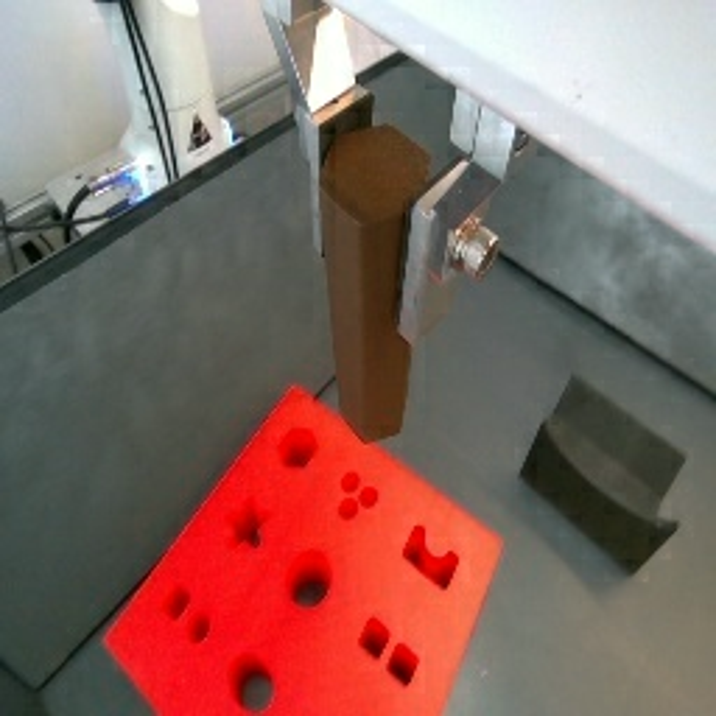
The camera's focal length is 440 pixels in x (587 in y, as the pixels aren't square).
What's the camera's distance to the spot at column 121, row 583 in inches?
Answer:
15.3
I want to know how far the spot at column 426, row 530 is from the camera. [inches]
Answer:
14.8
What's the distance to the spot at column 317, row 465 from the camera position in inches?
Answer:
16.1
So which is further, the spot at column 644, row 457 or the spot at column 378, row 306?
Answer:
spot at column 644, row 457
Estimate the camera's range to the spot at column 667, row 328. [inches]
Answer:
20.9
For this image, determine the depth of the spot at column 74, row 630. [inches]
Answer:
14.5
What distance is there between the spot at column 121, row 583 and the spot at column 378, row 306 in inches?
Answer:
14.5
